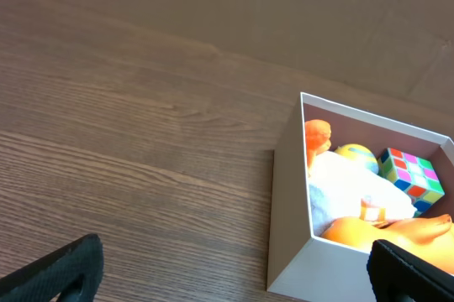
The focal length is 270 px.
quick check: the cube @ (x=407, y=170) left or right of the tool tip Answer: Right.
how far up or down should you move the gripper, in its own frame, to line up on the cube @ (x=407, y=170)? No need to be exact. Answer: Down 9 centimetres.
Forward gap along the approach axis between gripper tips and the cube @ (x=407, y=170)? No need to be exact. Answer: 20 centimetres.
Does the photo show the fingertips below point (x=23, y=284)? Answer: No.
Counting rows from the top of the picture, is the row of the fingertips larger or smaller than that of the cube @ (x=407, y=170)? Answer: Larger.
